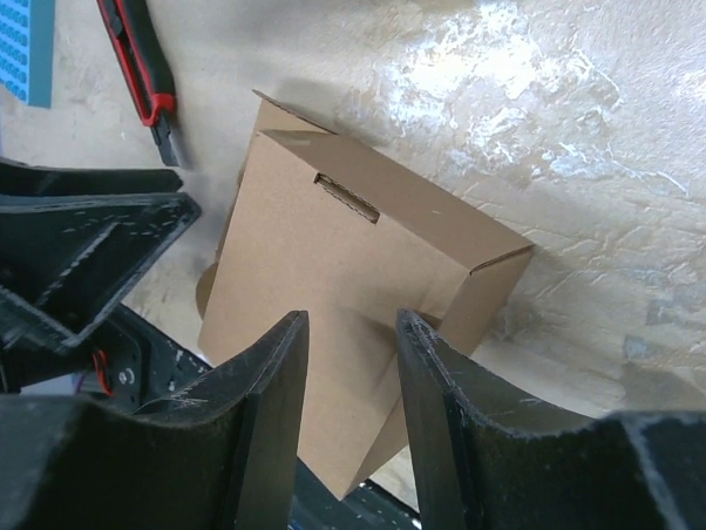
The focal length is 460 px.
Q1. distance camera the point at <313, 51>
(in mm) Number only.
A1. 232

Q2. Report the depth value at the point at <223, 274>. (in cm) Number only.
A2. 20.2

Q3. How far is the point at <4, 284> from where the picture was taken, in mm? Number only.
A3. 188

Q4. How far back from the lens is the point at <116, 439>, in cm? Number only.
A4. 4.0

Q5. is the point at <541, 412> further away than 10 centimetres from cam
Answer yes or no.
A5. no

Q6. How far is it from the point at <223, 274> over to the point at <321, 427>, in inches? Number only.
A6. 3.0

